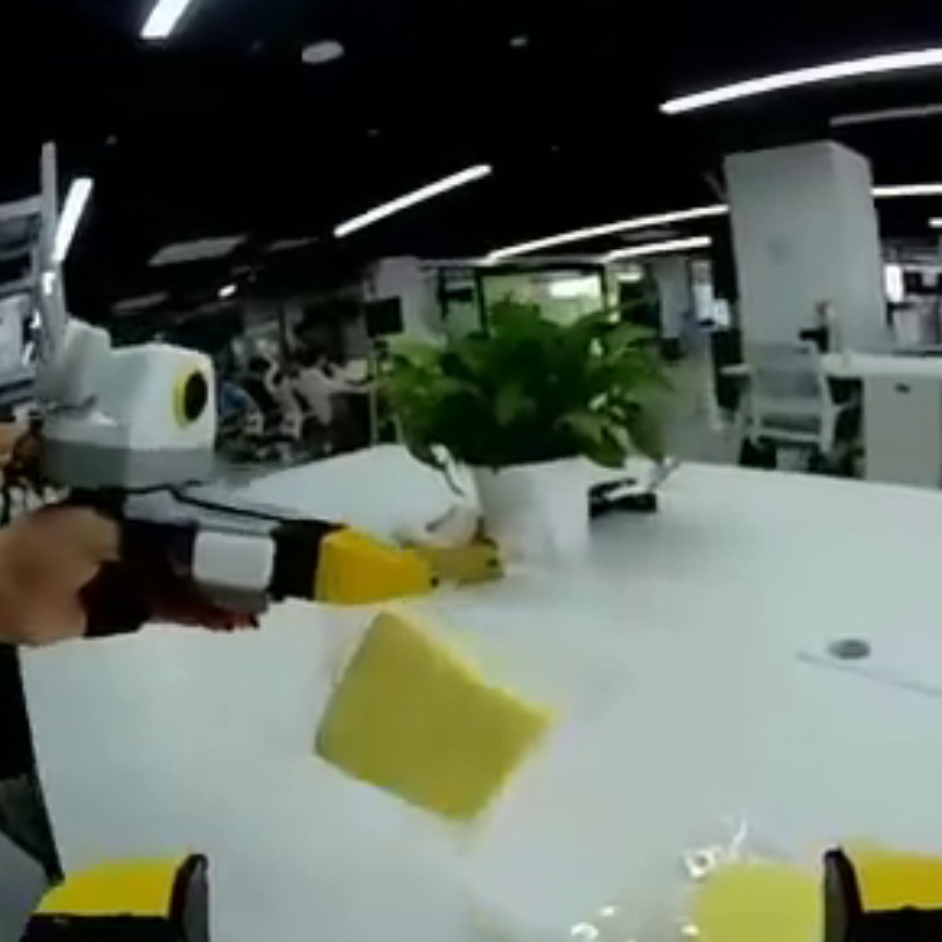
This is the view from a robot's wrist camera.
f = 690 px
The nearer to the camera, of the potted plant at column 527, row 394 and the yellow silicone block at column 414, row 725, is the yellow silicone block.
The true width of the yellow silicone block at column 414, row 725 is 3 inches.
